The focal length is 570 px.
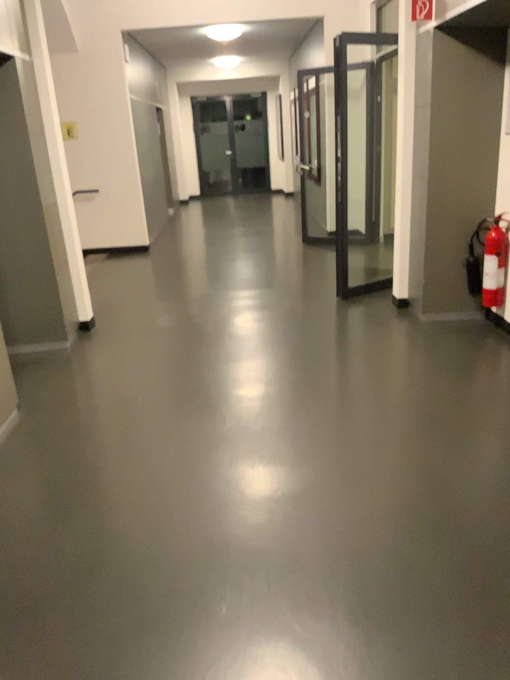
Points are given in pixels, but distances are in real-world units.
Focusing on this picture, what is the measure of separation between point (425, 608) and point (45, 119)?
157 inches

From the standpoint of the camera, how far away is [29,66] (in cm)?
401

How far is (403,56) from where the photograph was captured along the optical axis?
4199 mm

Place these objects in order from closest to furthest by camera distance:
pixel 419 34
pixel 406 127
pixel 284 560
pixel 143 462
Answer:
1. pixel 284 560
2. pixel 143 462
3. pixel 419 34
4. pixel 406 127

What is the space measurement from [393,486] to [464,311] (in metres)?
2.42

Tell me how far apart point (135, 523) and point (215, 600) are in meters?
0.56

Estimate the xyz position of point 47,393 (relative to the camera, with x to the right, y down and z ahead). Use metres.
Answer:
(-1.31, 0.39, 3.62)

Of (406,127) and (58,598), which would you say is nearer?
(58,598)

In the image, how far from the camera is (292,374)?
363 cm

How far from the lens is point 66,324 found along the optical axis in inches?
174

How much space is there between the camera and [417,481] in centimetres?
249

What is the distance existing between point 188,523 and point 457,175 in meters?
3.16

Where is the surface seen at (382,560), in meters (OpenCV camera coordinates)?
(0.47, 0.82, 2.06)

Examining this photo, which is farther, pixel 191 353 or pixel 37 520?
pixel 191 353

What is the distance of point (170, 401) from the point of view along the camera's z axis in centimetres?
340

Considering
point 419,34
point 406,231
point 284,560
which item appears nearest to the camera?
point 284,560

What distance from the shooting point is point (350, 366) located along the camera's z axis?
12.1 feet

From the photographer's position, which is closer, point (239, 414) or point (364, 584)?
point (364, 584)

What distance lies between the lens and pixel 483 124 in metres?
4.00

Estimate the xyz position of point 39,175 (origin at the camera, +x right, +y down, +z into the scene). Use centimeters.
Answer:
(-156, -114, 414)

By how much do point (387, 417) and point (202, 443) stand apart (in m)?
1.00

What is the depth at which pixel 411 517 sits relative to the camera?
7.43 ft

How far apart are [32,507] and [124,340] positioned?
2.07m
